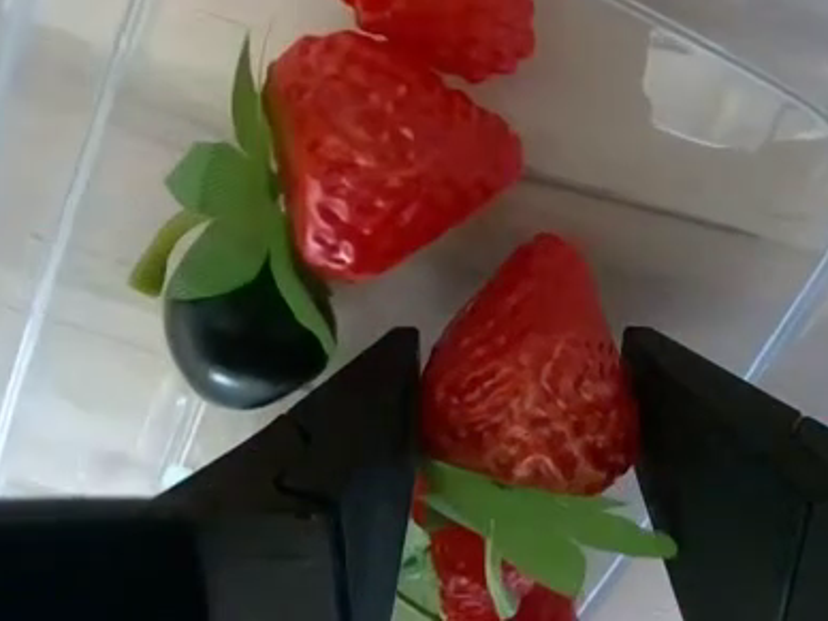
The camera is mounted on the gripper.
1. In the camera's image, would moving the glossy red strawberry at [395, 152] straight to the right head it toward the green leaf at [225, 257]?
no
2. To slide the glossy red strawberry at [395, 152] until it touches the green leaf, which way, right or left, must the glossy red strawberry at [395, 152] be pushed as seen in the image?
left
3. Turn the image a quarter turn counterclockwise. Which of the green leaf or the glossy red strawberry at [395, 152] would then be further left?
the glossy red strawberry
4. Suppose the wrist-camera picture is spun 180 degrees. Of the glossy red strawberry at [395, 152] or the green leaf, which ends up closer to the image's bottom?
the glossy red strawberry
